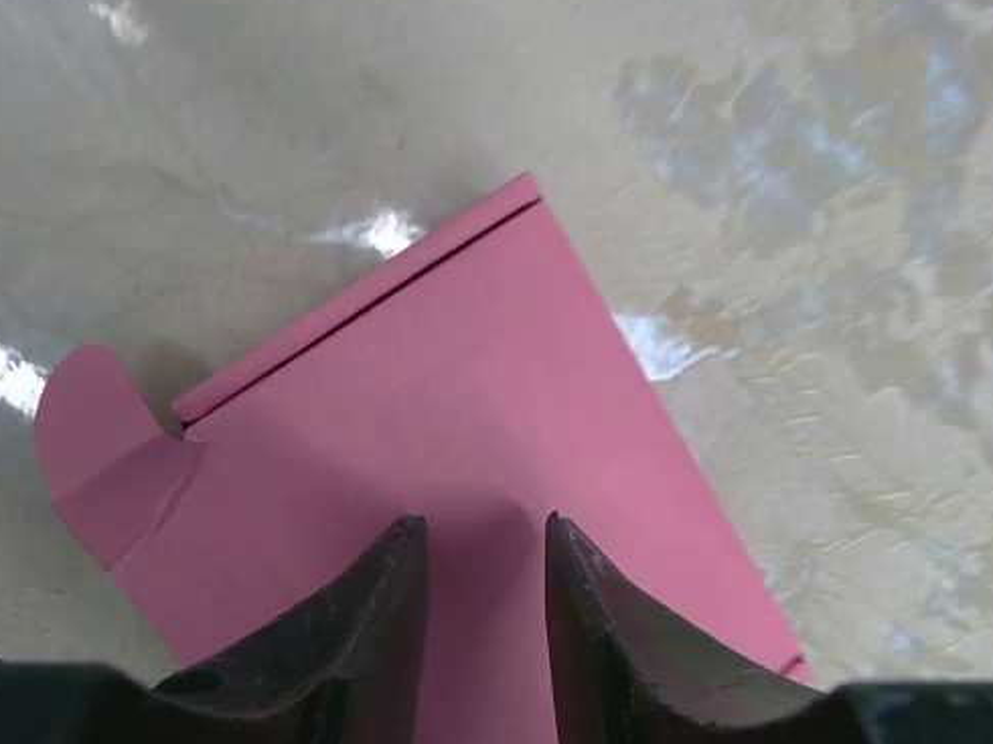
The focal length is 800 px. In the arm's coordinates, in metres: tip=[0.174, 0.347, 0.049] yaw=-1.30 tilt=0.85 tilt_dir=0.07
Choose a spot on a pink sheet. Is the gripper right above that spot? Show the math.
Pink sheet: at (465, 390)
Where the gripper would land: (472, 527)
Offset right in the image ~ -0.001 m
Offset up in the image ~ 0.027 m
Image right, in the arm's axes = (cos(yaw), sin(yaw)) = (cos(-1.30), sin(-1.30)) = (0.267, -0.964)
Image up, in the arm's axes = (-sin(yaw), cos(yaw)) = (0.964, 0.267)
Move = offset right * image right + offset up * image up = -0.001 * (0.267, -0.964) + 0.027 * (0.964, 0.267) = (0.026, 0.008) m
New position = tip + move = (0.174, 0.347) + (0.026, 0.008) = (0.200, 0.355) m
Length of the move = sqrt(0.026**2 + 0.008**2) = 0.027 m
Lined up (within 0.02 m)? 0.027 >= 0.02, so no
